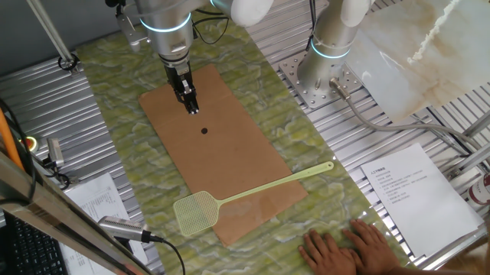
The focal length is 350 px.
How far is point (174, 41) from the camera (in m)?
0.714
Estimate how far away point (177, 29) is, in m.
0.694
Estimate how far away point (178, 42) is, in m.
0.721
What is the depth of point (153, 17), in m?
0.652
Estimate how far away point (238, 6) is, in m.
0.616
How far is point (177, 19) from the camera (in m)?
0.670
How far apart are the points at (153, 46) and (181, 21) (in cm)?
9.2
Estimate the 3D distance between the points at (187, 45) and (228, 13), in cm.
14.3
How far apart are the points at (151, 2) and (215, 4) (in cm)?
11.6
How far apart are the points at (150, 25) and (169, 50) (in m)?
0.072
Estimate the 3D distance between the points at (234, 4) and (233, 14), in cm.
2.0
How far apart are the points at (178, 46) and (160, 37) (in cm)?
4.2
